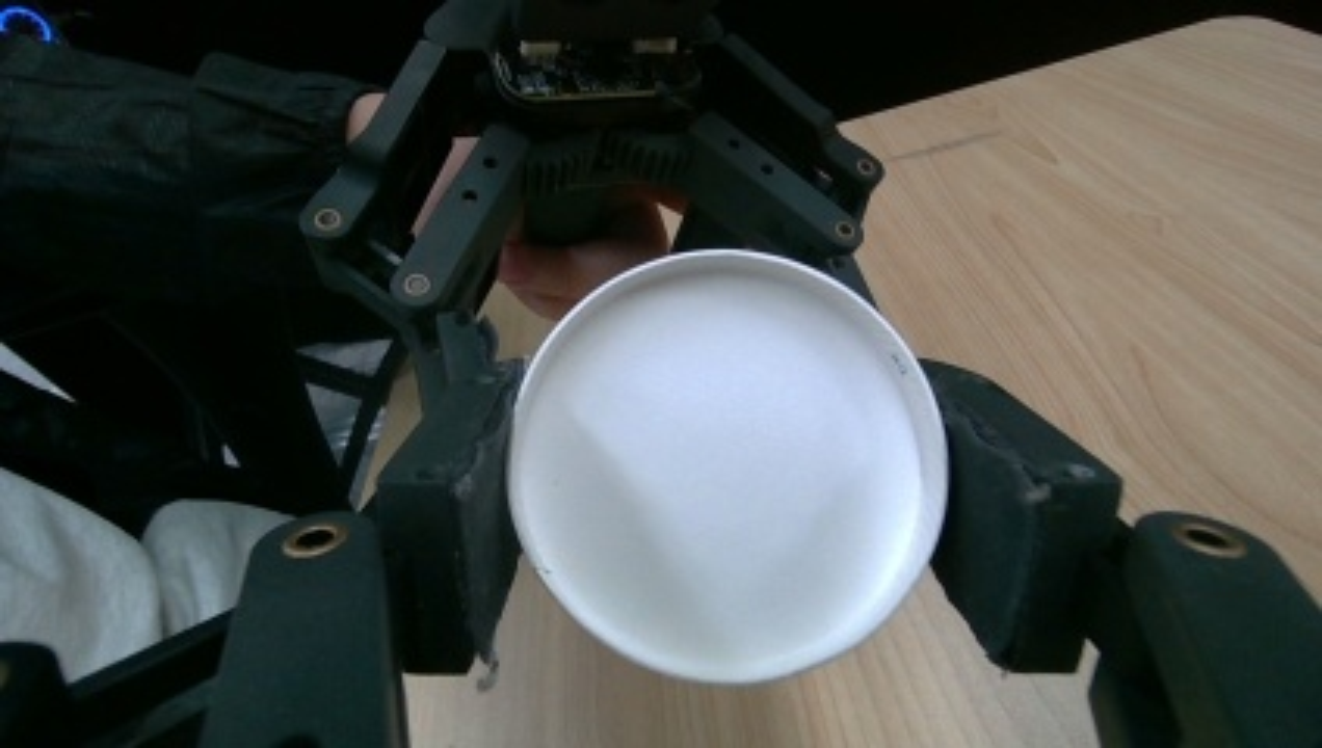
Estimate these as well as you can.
the paper cup physical width: 2.0in
the paper cup distance to camera: 3.2in
